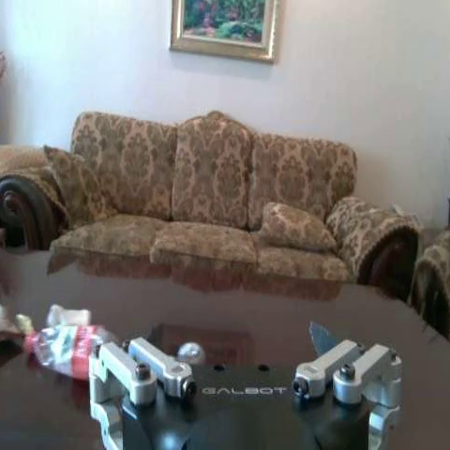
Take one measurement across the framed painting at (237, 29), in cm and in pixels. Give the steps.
Physical size ≈ 77.1 cm
Edge pixels: (171, 26), (276, 31)
Apparent size = √((276 − 171)² + (31 − 26)²) = 105 px
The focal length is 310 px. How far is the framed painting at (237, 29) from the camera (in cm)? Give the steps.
Distance = focal length × physical size ÷ apparent size = 310 × 77.1 ÷ 105 = 227.6 cm
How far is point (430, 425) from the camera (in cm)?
57.2
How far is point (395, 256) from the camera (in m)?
1.56
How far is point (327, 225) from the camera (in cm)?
205.6
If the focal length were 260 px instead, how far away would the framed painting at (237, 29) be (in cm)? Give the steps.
Distance = focal length × physical size ÷ apparent size = 260 × 77.1 ÷ 105 = 190.9 cm
